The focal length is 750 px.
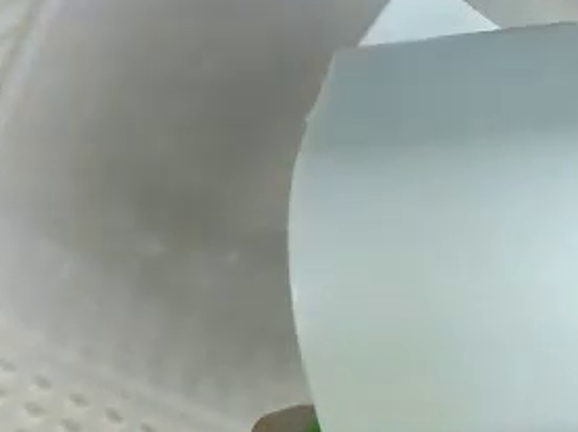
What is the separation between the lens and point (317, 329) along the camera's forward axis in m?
0.084

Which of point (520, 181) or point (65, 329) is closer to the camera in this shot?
point (520, 181)

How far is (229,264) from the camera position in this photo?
0.718 feet

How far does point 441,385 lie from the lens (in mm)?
84

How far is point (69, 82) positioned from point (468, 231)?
0.146 meters

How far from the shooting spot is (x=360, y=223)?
0.263 feet

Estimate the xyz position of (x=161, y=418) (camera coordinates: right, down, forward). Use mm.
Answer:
(-43, 65, 236)

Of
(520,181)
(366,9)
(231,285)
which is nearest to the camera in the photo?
(520,181)

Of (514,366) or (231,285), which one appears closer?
(514,366)

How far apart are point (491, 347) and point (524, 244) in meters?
0.013

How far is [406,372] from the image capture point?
8.4cm

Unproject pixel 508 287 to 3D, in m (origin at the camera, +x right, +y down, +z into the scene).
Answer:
(0.023, 0.008, 0.077)

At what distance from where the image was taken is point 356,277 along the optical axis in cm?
8.1

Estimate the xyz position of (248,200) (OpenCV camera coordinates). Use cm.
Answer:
(-1.2, -0.4, 21.1)

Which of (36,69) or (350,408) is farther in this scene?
(36,69)

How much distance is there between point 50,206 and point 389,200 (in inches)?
5.94

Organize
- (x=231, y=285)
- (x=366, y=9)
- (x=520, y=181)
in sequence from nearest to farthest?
(x=520, y=181)
(x=366, y=9)
(x=231, y=285)

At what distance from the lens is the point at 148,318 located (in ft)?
0.736

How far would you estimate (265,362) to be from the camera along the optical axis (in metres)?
0.233

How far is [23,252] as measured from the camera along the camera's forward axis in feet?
0.701

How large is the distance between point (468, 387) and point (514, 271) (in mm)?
16
